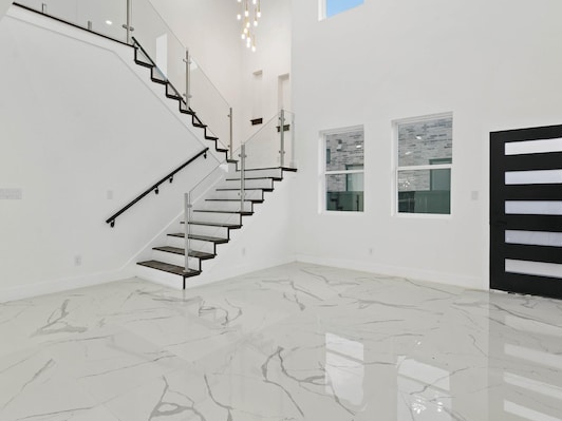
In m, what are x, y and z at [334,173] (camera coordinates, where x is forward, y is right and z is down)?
(6.70, 1.01, -0.70)

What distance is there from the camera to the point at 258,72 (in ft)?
31.8

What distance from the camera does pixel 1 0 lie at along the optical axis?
11.5 feet

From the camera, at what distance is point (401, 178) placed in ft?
19.2

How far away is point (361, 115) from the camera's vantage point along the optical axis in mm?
6128

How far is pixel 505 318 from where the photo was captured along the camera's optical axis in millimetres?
3781

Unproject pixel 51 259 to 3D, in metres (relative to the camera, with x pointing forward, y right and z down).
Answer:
(4.81, -3.05, 0.64)

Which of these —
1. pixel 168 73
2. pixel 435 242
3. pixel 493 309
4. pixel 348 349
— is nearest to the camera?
pixel 348 349

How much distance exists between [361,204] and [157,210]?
3517 mm

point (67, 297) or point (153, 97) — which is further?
point (153, 97)

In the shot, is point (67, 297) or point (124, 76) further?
point (124, 76)

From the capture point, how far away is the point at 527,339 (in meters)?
3.22

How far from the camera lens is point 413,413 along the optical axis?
214 centimetres

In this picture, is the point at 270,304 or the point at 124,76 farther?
the point at 124,76

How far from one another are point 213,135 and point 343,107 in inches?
102

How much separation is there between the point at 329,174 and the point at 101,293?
425cm

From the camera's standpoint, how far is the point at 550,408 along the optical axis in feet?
7.12

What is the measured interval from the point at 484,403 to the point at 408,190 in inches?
156

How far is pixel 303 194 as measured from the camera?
22.8ft

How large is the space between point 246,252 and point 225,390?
3613mm

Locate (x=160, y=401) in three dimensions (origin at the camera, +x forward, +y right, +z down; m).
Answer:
(2.26, -0.75, 1.19)

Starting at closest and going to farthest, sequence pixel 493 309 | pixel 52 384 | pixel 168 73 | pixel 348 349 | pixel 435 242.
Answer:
pixel 52 384 < pixel 348 349 < pixel 493 309 < pixel 435 242 < pixel 168 73

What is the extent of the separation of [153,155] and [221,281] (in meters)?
2.38
